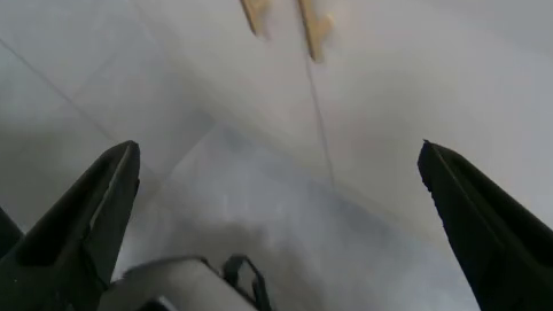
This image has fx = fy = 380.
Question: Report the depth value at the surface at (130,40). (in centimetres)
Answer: About 68.4 cm

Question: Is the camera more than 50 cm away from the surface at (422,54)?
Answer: No

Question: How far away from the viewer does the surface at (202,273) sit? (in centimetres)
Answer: About 70.1 cm

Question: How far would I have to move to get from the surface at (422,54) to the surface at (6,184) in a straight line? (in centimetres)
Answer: About 74.0 cm

